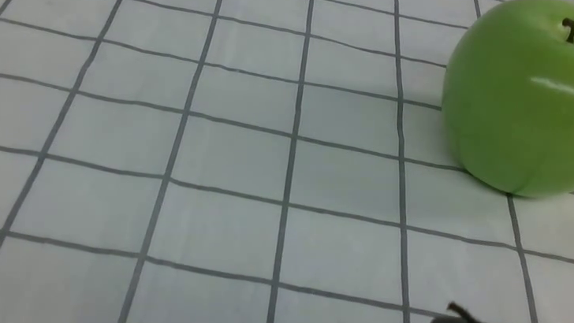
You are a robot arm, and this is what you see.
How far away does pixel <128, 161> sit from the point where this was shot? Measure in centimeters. 27.5
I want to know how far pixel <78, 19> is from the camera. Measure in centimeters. 33.3
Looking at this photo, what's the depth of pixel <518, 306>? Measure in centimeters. 26.3
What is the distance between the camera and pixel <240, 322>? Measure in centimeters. 23.4
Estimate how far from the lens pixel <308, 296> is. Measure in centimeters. 24.7
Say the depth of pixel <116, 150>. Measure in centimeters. 27.8
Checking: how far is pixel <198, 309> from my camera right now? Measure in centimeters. 23.4
